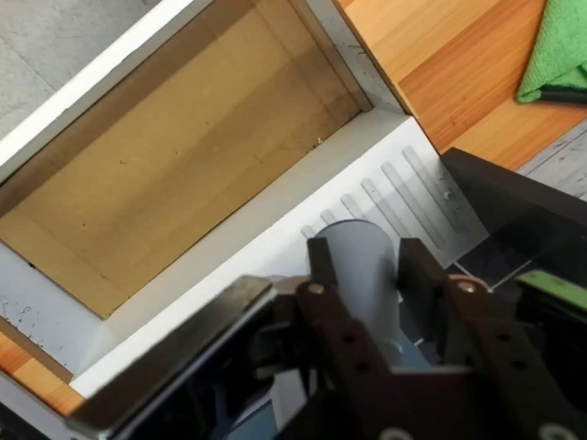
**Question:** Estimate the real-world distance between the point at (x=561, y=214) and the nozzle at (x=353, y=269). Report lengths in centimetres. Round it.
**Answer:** 11 centimetres

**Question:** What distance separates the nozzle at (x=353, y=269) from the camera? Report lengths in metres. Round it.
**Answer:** It's roughly 0.17 metres from the lens.

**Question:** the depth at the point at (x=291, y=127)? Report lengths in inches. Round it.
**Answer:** Approximately 16 inches.

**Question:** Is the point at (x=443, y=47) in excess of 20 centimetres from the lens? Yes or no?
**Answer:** yes

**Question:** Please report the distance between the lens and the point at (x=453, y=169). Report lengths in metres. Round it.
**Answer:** Estimated at 0.31 metres.

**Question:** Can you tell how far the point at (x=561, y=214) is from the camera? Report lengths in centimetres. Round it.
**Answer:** I'd say 21 centimetres.

